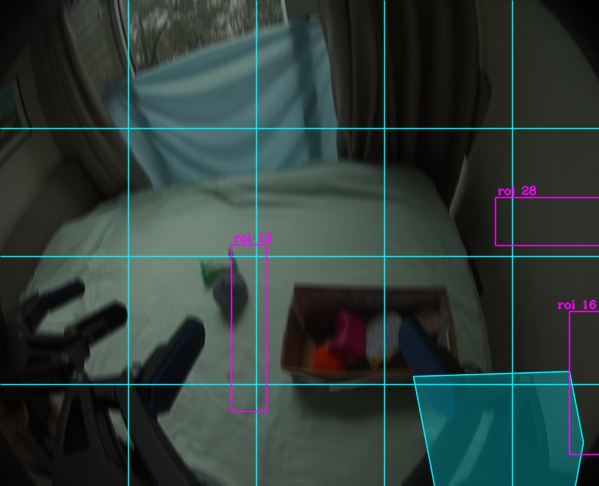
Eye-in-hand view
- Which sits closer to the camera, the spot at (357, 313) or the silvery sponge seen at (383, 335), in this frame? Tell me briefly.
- Pretty sure it's the silvery sponge seen at (383, 335).
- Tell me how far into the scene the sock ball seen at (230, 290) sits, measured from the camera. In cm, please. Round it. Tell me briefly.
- Roughly 51 centimetres from the viewpoint.
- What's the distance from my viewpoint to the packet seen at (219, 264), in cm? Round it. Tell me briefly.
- About 60 centimetres.
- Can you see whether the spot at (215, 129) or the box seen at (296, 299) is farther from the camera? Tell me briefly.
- Farther: the spot at (215, 129)
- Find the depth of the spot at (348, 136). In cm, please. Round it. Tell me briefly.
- I'd say 75 centimetres.
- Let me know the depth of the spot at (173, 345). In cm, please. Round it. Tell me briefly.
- About 8 centimetres from the camera.
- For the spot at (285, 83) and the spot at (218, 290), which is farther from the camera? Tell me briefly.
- The spot at (285, 83), by depth.
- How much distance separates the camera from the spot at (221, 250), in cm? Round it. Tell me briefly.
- I'd estimate 68 centimetres.
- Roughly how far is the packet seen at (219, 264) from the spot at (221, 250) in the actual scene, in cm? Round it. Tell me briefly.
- Somewhere around 9 centimetres.
